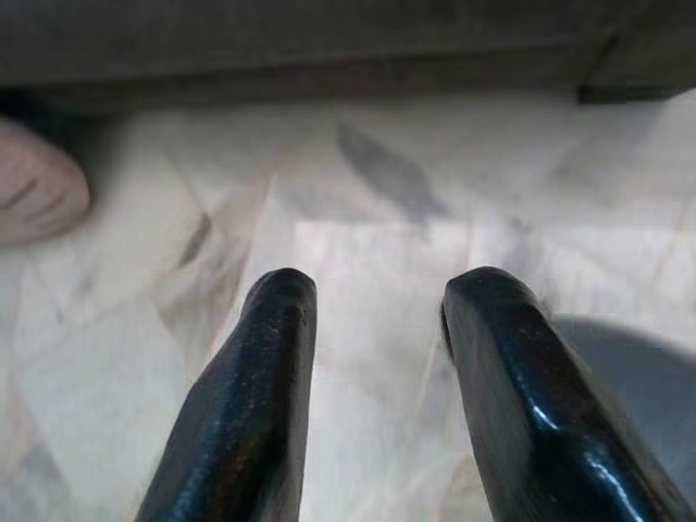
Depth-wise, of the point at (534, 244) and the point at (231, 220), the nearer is the point at (534, 244).
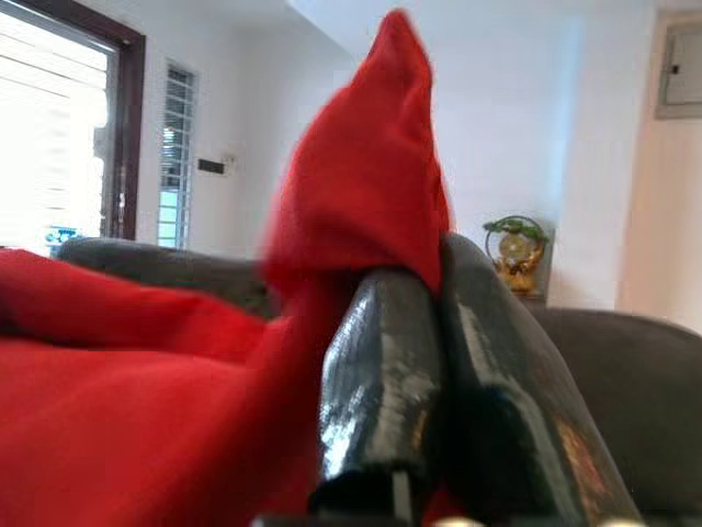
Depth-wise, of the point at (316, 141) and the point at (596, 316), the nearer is the point at (316, 141).
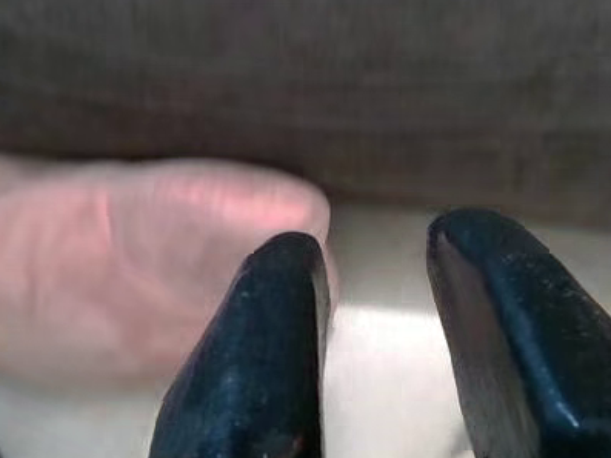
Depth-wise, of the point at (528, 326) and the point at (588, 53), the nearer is the point at (528, 326).
